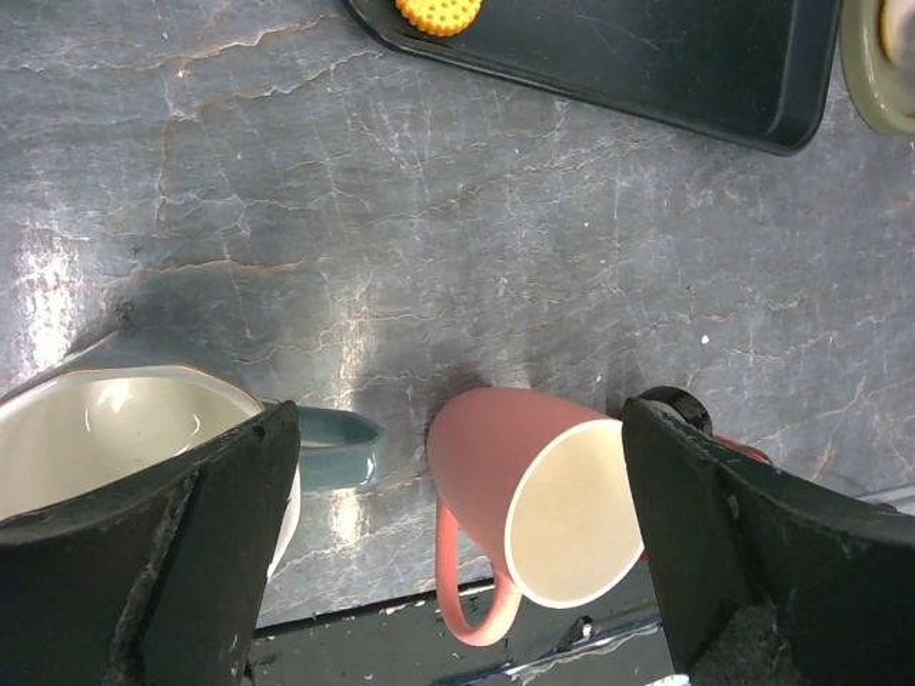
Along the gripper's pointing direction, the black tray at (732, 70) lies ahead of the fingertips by 0.295 m.
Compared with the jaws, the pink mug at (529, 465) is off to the right.
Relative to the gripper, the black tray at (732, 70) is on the right.
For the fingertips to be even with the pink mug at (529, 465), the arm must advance 0.022 m.
